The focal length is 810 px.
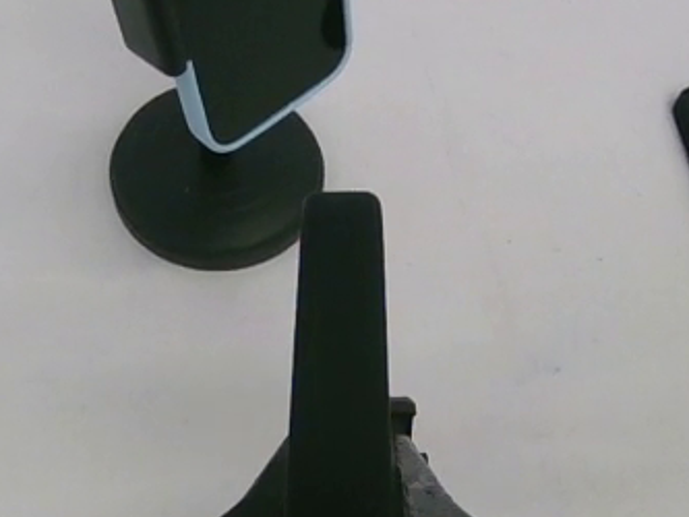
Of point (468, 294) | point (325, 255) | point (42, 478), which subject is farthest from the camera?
point (468, 294)

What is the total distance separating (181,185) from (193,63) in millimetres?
151

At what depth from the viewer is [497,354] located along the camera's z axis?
40.7 centimetres

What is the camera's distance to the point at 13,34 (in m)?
0.484

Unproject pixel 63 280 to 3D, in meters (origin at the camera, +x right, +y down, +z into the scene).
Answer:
(-0.141, 0.011, 0.409)

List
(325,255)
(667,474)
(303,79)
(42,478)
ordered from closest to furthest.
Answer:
(325,255) → (303,79) → (42,478) → (667,474)

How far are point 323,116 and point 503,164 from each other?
0.105 metres

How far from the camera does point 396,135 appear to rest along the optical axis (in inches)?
18.49

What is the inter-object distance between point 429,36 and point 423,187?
11.0cm

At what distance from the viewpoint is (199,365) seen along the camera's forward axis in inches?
15.44

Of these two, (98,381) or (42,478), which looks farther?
(98,381)

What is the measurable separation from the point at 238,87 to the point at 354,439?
0.217m

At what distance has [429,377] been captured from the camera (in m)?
0.398

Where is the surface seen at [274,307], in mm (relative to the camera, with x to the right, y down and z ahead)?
(-35, 25, 411)

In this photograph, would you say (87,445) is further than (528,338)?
No

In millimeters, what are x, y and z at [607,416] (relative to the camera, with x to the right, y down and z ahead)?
(131, 78, 395)

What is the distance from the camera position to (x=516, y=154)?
470 mm

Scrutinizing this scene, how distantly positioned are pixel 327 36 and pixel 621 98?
25.0 cm

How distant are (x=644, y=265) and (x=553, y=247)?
0.051m

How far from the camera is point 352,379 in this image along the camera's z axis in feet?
0.352

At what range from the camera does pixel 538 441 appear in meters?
0.385

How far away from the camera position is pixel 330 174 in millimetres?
453

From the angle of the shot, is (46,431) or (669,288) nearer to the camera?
(46,431)
